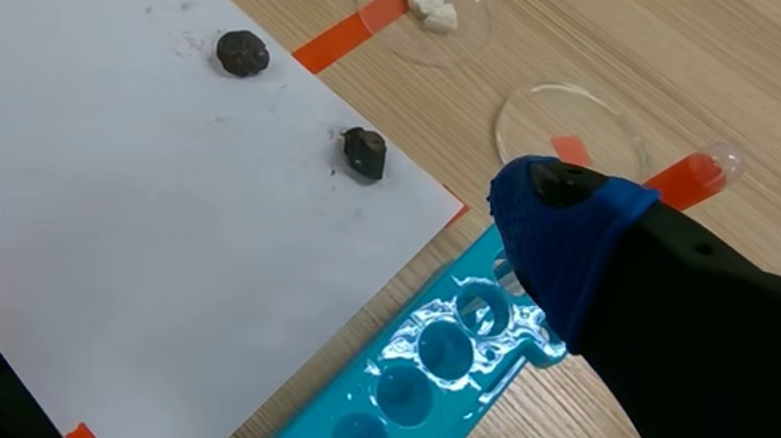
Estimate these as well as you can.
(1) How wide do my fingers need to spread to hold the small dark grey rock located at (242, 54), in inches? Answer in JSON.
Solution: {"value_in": 1.0}
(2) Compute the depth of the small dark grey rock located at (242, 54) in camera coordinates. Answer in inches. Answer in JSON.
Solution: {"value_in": 13.6}
